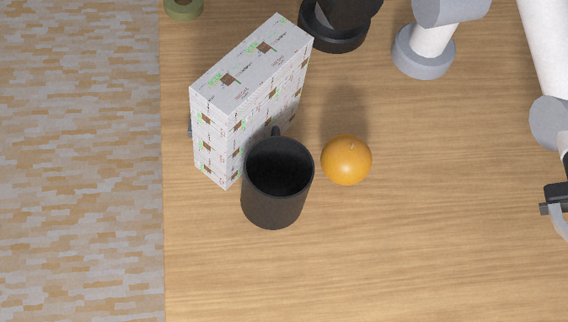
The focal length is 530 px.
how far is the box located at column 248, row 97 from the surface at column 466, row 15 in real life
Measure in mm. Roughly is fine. 381 mm.
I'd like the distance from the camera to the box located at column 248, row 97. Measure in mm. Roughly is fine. 610 mm.
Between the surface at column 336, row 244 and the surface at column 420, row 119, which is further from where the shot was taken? The surface at column 420, row 119.
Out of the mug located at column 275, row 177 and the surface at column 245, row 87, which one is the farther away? The mug located at column 275, row 177.
